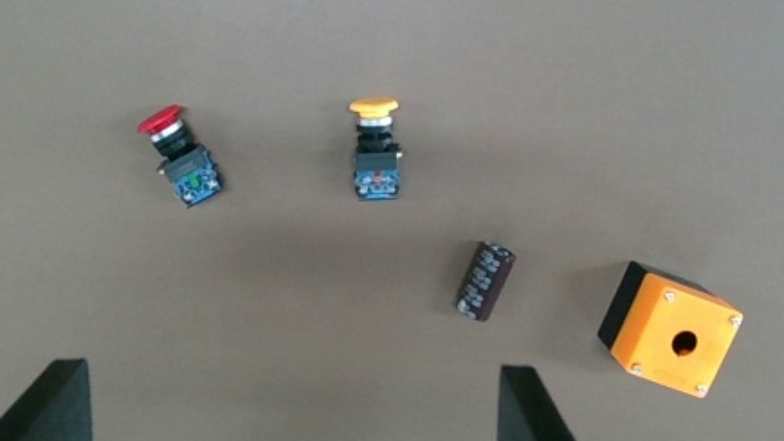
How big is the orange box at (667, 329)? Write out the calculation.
Actual size ≈ 8.3 cm
Edges: (646, 379), (688, 285)
Apparent size = √((688 - 646)² + (379 - 285)²) = 103 px
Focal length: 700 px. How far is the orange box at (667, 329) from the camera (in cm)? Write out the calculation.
Distance from the camera = focal length × actual size / apparent size = 700 × 8.3 / 103 = 56.4 cm
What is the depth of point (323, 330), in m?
0.610
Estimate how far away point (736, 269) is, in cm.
61.3
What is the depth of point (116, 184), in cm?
58.5
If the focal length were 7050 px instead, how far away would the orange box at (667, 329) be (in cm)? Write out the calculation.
Distance from the camera = focal length × actual size / apparent size = 7050 × 8.3 / 103 = 568.1 cm
